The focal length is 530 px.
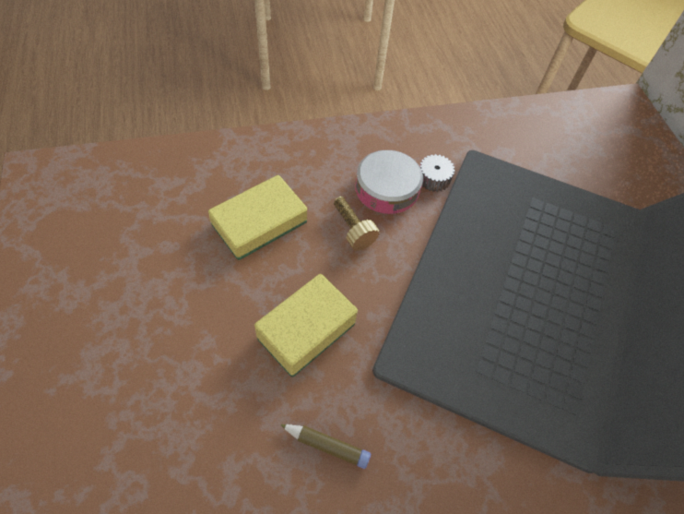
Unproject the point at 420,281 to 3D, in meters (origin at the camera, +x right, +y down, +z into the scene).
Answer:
(0.092, 0.029, 0.621)

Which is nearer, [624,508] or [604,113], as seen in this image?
[624,508]

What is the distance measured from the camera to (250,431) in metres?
0.53

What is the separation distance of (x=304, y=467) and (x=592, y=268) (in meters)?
0.41

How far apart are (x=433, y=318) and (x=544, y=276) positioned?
0.15 meters

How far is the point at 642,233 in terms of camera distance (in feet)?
2.19

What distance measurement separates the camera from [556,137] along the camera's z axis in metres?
0.78

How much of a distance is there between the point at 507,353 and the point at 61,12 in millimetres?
2085

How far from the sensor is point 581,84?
1908mm

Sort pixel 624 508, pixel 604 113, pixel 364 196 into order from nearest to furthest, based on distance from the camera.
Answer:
pixel 624 508 → pixel 364 196 → pixel 604 113

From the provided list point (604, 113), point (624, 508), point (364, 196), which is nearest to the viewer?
point (624, 508)

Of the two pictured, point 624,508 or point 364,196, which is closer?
point 624,508

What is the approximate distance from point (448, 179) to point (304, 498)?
42.0cm

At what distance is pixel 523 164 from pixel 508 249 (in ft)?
0.52

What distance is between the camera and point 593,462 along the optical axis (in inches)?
20.59

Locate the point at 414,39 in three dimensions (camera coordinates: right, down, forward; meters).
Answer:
(0.271, -0.814, 1.989)

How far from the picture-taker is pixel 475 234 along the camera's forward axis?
66.1 centimetres

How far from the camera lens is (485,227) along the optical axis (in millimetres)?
668

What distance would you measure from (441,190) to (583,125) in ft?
0.88

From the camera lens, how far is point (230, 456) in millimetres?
518

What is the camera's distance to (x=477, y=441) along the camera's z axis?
1.769ft

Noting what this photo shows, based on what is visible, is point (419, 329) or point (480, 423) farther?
point (419, 329)

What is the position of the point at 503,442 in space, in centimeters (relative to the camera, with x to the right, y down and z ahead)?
(16.5, 18.9, 54.0)
